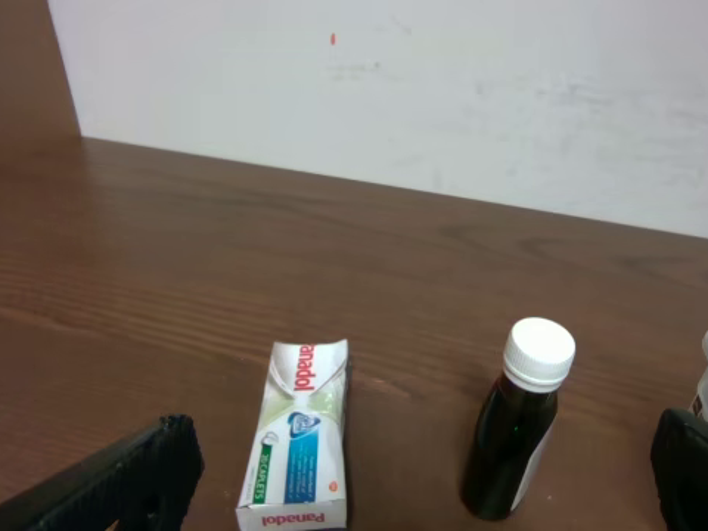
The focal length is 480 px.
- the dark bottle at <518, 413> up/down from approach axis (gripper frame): 9 centimeters down
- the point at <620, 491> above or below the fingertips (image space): below
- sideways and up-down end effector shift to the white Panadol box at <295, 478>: 6 centimeters left / 12 centimeters down
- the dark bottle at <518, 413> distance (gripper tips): 14 centimeters
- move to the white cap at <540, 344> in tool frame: 6 centimeters right / 5 centimeters down / 11 centimeters forward
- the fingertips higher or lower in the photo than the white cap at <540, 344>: lower
